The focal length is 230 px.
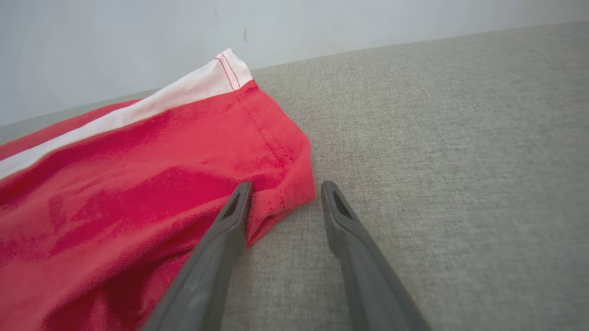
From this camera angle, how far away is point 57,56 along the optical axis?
39.7cm

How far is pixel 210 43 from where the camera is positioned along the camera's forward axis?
36.8cm

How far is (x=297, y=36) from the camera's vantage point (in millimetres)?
351

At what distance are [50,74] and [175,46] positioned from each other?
11.61 inches

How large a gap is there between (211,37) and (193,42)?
3.4cm

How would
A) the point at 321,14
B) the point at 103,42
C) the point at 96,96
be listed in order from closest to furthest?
the point at 321,14 → the point at 103,42 → the point at 96,96

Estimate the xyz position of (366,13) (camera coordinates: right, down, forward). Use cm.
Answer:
(10.5, -24.6, 32.2)

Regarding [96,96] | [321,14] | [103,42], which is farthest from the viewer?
[96,96]

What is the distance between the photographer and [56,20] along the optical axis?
35.2 cm

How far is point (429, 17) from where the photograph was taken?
0.317 m

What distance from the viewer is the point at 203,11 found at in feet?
1.100

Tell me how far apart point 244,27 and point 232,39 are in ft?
0.094

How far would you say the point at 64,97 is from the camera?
462mm

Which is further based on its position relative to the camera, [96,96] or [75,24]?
[96,96]

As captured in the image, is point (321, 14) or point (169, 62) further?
point (169, 62)

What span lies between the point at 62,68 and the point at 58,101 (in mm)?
99

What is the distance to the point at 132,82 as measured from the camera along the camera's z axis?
16.84 inches

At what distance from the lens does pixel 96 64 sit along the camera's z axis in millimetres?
405

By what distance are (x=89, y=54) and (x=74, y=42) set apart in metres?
0.028

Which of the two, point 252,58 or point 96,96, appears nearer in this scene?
point 252,58

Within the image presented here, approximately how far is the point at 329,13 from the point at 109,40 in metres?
0.374

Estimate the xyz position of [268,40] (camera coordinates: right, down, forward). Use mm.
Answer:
(-43, -229, 359)

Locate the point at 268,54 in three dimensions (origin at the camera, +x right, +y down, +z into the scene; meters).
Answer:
(-0.044, -0.214, 0.374)
